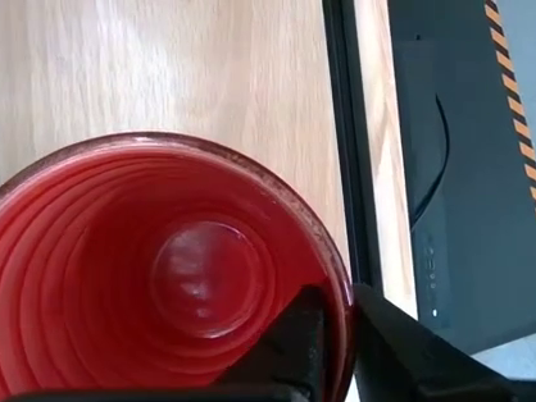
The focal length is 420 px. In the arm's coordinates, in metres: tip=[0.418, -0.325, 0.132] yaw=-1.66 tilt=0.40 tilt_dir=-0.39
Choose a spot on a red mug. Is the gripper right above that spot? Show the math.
Red mug: pixel (135, 255)
Where the gripper would land: (298, 276)
Offset right in the picture: about -0.061 m
Offset up in the picture: about 0.012 m
Picture right, in the arm's axes = (cos(yaw), sin(yaw)) = (cos(-1.66), sin(-1.66)) = (-0.089, -0.996)
Picture up, in the arm's axes = (-sin(yaw), cos(yaw)) = (0.996, -0.089)
Move = offset right * picture right + offset up * picture up = -0.061 * (-0.089, -0.996) + 0.012 * (0.996, -0.089) = (0.017, 0.060) m
New position = tip + move = (0.418, -0.325) + (0.017, 0.060) = (0.435, -0.265) m
Distance to move = sqrt(0.017^2 + 0.060^2) = 0.062 m
Lined up (within 0.02 m)? 0.062 >= 0.02, so no
